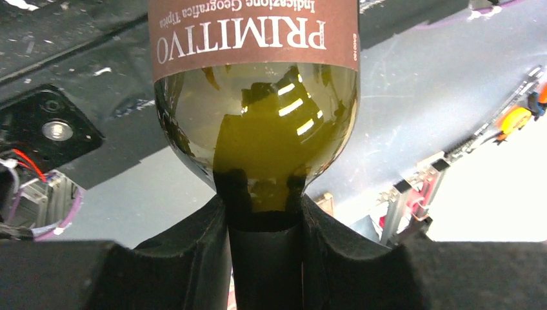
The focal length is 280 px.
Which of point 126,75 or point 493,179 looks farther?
point 493,179

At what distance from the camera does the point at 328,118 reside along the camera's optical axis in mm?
80

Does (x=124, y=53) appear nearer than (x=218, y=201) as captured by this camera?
No

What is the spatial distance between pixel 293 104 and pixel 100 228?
1.189 ft

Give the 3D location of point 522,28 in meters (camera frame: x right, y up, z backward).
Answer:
(0.405, 0.207, -0.441)

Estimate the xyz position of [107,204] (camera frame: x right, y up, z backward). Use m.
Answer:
(-0.189, -0.055, -0.325)

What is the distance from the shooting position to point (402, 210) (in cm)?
73.0

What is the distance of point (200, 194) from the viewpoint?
1.261 feet

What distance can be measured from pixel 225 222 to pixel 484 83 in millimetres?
597

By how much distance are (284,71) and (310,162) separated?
29mm

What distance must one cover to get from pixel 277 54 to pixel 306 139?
2.5 centimetres

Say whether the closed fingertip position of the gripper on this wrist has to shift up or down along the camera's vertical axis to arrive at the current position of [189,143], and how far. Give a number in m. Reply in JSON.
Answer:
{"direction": "up", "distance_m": 0.022}

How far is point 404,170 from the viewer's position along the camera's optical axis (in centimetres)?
60.9

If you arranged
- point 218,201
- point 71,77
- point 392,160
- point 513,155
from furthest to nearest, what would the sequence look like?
1. point 513,155
2. point 392,160
3. point 71,77
4. point 218,201

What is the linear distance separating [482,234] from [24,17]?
1.14 metres

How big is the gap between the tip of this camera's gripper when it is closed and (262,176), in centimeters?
6.5

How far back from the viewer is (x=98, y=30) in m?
0.22

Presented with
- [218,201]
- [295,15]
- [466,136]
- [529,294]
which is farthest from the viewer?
[466,136]

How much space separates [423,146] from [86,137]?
581 mm

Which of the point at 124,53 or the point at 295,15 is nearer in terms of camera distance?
the point at 295,15

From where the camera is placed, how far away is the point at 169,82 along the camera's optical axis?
0.257 feet

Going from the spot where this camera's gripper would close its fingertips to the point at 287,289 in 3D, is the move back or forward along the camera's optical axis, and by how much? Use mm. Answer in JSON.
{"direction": "back", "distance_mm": 48}

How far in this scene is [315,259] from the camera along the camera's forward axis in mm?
82

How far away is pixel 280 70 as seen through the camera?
0.07 meters

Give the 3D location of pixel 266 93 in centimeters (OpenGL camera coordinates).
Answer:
(-0.1, 1.6, -7.2)

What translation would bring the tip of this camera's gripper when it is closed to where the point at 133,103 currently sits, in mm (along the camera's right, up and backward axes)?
(-124, 69, -111)

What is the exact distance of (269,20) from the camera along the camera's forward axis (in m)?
0.07
